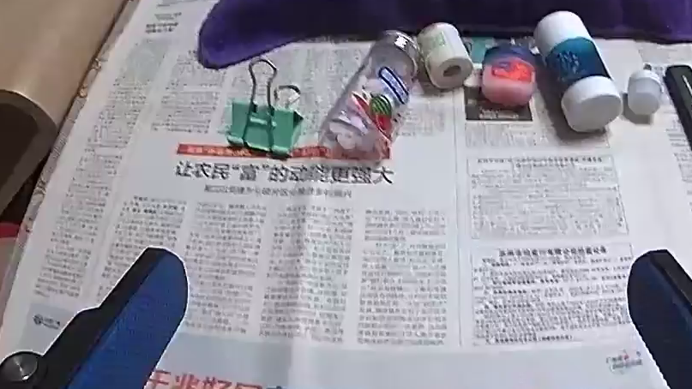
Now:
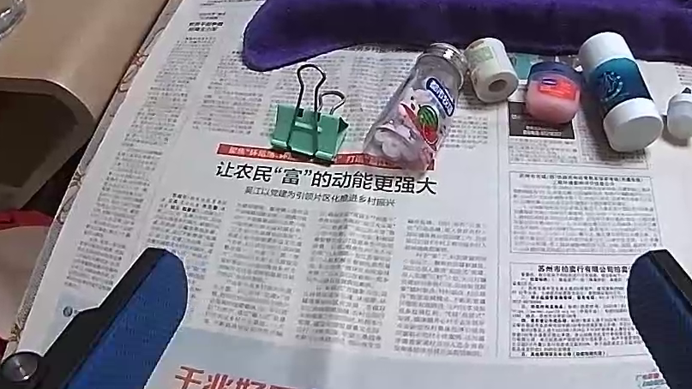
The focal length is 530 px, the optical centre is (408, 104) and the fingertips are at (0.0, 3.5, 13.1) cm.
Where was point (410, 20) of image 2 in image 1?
[364, 10]
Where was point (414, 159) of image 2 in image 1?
[369, 149]
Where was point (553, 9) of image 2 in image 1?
out of view
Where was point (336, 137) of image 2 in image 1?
[291, 130]
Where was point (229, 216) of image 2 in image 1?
[189, 215]
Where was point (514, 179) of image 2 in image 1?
[472, 164]
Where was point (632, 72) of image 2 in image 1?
[589, 51]
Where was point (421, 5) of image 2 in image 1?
out of view
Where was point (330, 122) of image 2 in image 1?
[285, 117]
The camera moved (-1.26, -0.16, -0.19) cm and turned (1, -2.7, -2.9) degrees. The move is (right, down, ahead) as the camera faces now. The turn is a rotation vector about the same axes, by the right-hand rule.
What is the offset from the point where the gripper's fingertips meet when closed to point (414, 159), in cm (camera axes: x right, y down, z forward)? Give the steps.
Match in image 1: (369, 149)
Lens distortion: small
Without the rotation = (369, 149) rotated by (-1, 2.7, 2.9) degrees = (392, 157)
Parallax in x = 392 - 414 = -22 px
Pixels from centre = 392 - 408 = -16 px
Depth = (focal length * move right - pixels from centre * move ahead) / parallax = (530 * (-1.26) - (-16) * (-0.19)) / (-22) = (-667.8 - 3.04) / (-22) = -670.84 / (-22) = 30.5 cm
Right of the camera = (x - centre x) * depth / focal length = (414 - 408) * 30.5 / 530 = 0.3 cm
Down from the camera = (y - centre y) * depth / focal length = (159 - 104) * 30.5 / 530 = 3.2 cm
From the fingertips = (right, down, depth) - fingertips = (0.3, 3.2, 30.5) - (0.0, 3.5, 13.1) = (0.3, -0.3, 17.4) cm
Between the fingers? no
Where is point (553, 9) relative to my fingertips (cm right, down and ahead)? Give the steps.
Match in image 1: out of view, so can't triangulate
Estimated depth: about 35.0 cm
Right of the camera: about 9.9 cm
Down from the camera: about -6.5 cm
From the fingertips = (right, down, depth) - fingertips = (9.9, -6.5, 35.0) - (0.0, 3.5, 13.1) = (9.9, -10.0, 21.9) cm
Between the fingers? no
